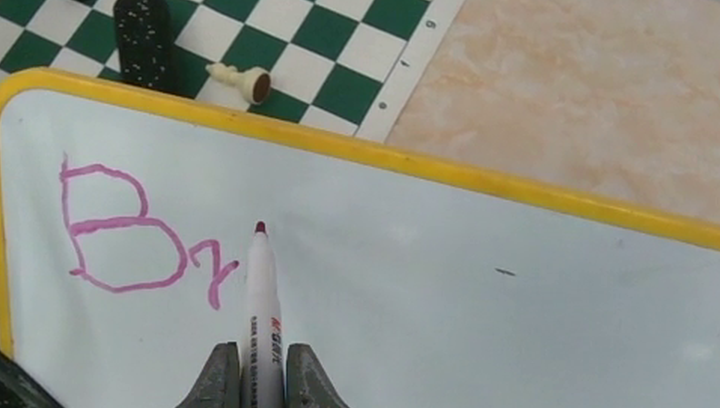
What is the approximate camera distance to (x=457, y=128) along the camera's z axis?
445 mm

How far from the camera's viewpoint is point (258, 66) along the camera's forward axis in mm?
461

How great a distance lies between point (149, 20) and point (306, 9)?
11.2 centimetres

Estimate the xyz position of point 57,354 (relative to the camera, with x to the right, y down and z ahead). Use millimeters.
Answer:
(-118, 58, 239)

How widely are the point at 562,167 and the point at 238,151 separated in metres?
0.289

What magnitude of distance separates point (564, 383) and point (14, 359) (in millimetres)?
206

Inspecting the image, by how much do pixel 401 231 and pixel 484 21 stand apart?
1.039 feet

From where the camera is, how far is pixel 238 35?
471mm

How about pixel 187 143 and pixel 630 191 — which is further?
pixel 630 191

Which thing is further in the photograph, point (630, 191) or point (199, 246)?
point (630, 191)

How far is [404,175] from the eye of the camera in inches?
7.60

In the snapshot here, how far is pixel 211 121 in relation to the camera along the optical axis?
19.5 cm

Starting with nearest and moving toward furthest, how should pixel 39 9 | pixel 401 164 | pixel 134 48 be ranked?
pixel 401 164, pixel 134 48, pixel 39 9

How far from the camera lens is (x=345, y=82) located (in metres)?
0.457

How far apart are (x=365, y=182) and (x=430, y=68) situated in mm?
284

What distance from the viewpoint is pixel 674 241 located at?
0.618 ft

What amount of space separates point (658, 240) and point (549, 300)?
34 millimetres

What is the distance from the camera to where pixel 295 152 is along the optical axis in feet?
0.640

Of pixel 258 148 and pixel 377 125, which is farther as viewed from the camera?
pixel 377 125

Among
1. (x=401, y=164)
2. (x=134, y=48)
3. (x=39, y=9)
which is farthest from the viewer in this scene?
(x=39, y=9)

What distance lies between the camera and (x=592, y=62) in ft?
1.524

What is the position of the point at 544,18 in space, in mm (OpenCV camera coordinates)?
(125, -126, 478)

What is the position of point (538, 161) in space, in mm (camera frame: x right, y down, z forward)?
(113, -26, 436)
